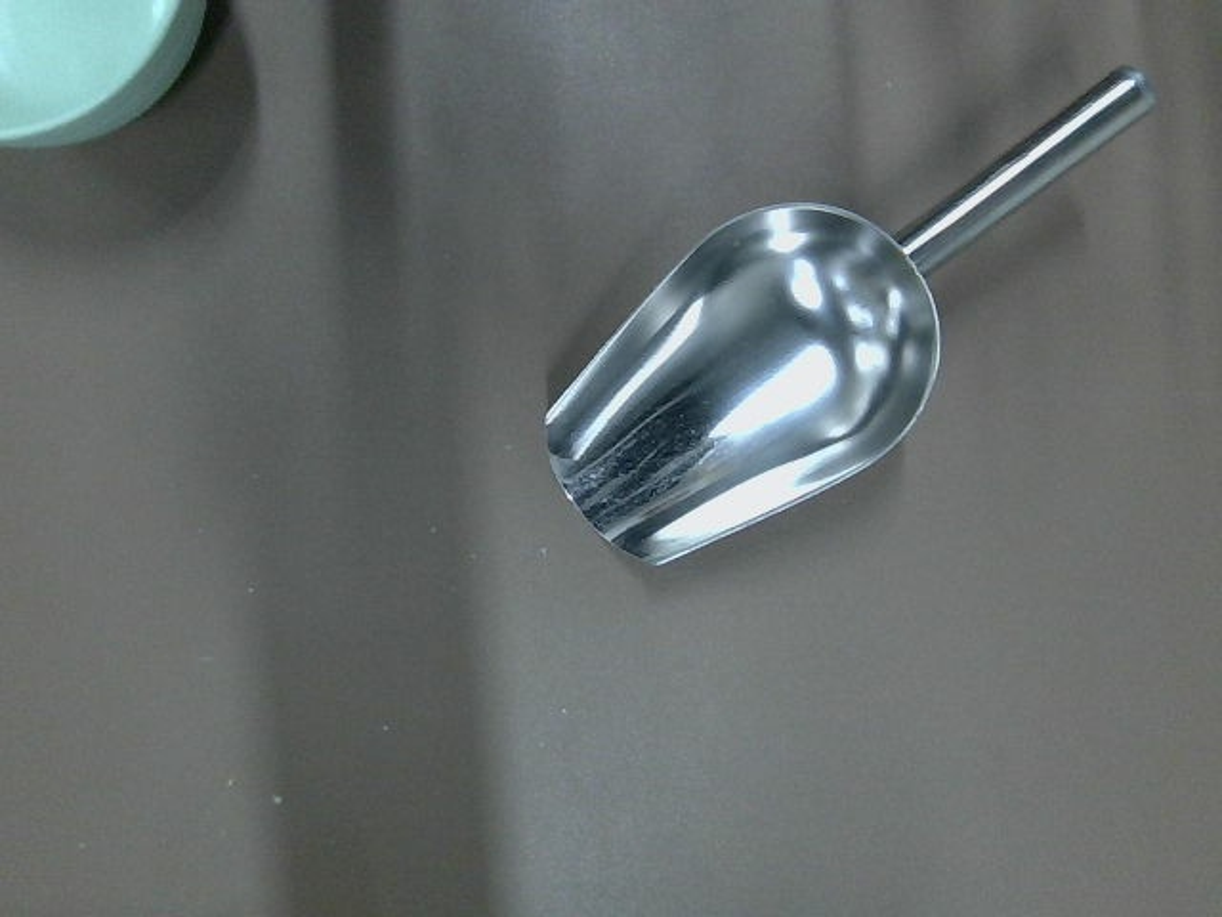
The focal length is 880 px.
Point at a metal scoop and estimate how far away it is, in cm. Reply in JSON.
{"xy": [774, 367], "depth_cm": 32.3}
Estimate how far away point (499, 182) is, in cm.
34.4
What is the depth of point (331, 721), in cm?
34.7
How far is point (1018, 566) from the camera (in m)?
0.348
